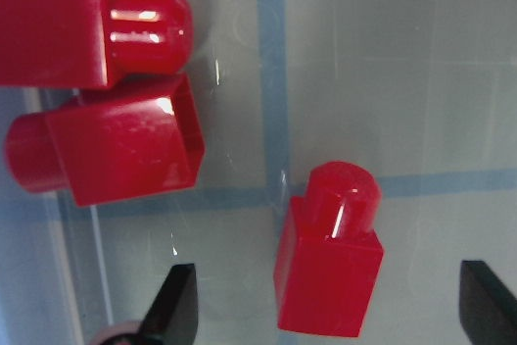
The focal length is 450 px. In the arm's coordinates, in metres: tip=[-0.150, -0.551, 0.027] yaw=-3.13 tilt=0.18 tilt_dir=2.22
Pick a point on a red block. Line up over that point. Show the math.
Red block: at (123, 143)
Going straight down, the gripper lands at: (325, 274)
Error right in the picture ≈ -0.061 m
Error up in the picture ≈ 0.055 m
Picture right, in the arm's axes = (cos(yaw), sin(yaw)) = (cos(-3.13), sin(-3.13)) = (-1.000, -0.012)
Picture up, in the arm's axes = (-sin(yaw), cos(yaw)) = (0.012, -1.000)
Move = error right · picture right + error up · picture up = -0.061 · (-1.000, -0.012) + 0.055 · (0.012, -1.000) = (0.062, -0.054) m
New position = tip + move = (-0.150, -0.551) + (0.062, -0.054) = (-0.088, -0.605) m
Length of the move = √(0.062² + (-0.054)²) = 0.082 m
Lined up before moving (within 0.02 m)? 0.082 ≥ 0.02, so no
